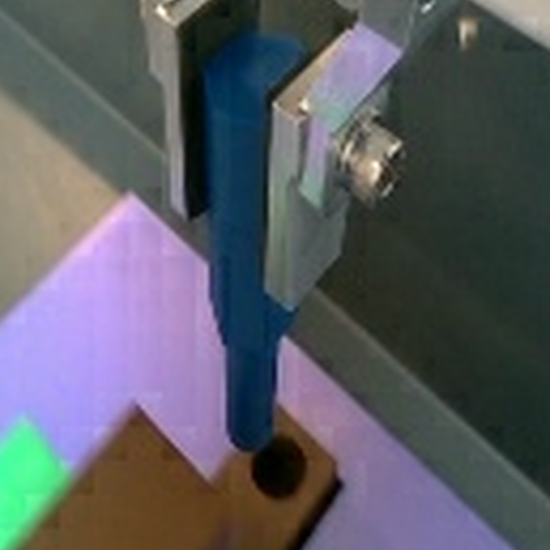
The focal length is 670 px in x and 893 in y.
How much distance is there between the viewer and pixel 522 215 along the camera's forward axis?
27.2cm

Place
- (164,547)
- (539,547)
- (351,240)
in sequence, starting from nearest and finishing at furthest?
(164,547) < (539,547) < (351,240)

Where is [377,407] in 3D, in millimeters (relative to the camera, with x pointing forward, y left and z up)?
(313, -47, -47)

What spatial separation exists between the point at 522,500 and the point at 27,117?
0.306 meters

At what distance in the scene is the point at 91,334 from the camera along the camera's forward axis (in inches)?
10.00

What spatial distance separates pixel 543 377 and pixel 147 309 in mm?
166

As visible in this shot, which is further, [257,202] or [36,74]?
[36,74]

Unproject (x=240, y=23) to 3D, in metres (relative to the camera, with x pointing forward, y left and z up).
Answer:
(0.139, 0.007, 0.038)

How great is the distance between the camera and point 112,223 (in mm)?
283

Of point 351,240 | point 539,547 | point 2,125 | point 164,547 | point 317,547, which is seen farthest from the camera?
point 2,125

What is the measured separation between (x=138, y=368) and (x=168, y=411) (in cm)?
1.8

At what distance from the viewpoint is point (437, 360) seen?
314mm

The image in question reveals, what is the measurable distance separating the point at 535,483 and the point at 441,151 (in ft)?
0.390

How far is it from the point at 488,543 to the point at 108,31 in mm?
277

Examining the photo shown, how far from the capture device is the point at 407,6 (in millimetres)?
104

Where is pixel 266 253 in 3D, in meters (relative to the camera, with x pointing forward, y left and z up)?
(0.147, 0.002, 0.003)

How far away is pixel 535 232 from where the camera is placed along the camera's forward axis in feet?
0.887

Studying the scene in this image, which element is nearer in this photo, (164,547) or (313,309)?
(164,547)

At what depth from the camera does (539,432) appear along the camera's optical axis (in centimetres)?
29.3

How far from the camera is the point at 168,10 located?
0.420ft

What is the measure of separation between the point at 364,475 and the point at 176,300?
0.294ft

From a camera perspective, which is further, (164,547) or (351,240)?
(351,240)

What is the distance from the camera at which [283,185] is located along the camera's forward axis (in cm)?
12.7
